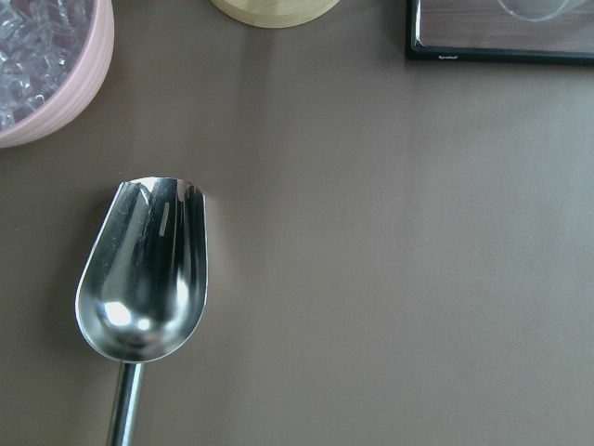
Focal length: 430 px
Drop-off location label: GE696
Compute the depth of the metal scoop at pixel <144, 269> in camera coordinates. -> 34.7 cm
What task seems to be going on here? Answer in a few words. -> Probably scooping ice or clear pieces
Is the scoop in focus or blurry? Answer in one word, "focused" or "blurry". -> focused
Is the camera more than 30 cm away from the spot at pixel <540, 320>? -> yes
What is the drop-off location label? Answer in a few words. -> GE696
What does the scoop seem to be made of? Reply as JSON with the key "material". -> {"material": "metal"}
